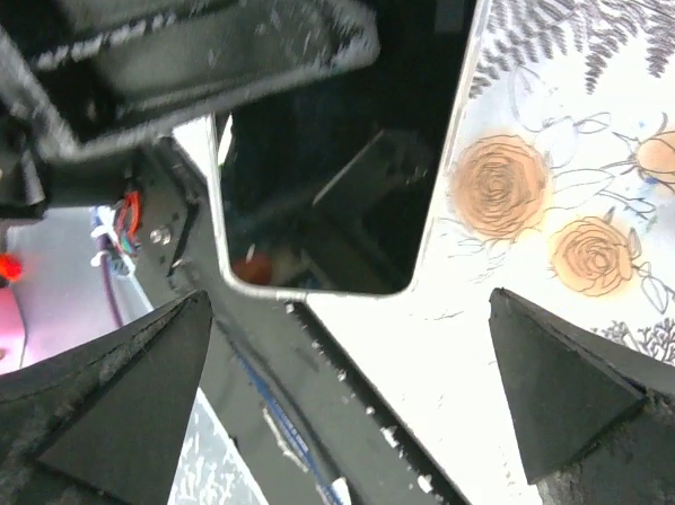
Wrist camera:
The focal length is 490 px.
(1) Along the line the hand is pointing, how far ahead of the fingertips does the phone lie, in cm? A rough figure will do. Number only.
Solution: 3
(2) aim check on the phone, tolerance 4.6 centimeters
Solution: yep
